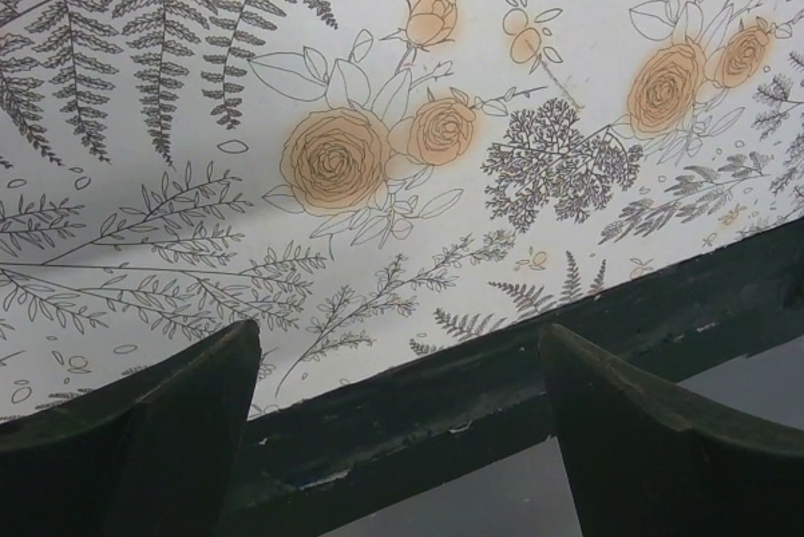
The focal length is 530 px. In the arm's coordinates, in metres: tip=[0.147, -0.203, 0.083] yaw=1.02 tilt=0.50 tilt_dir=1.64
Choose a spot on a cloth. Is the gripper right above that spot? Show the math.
Cloth: at (400, 338)
Spot straight below the gripper: (328, 226)
Offset right in the image ≈ 0.030 m
Offset up in the image ≈ -0.067 m
Image right, in the arm's axes = (cos(yaw), sin(yaw)) = (cos(1.02), sin(1.02)) = (0.523, 0.852)
Image up, in the arm's axes = (-sin(yaw), cos(yaw)) = (-0.852, 0.523)
Move = offset right × image right + offset up × image up = 0.030 × (0.523, 0.852) + (-0.067) × (-0.852, 0.523) = (0.073, -0.009) m
Target = tip + move = (0.147, -0.203) + (0.073, -0.009) = (0.220, -0.212) m
Length of the move = √(0.073² + (-0.009)²) = 0.074 m
Lined up (within 0.02 m)? 0.074 ≥ 0.02, so no
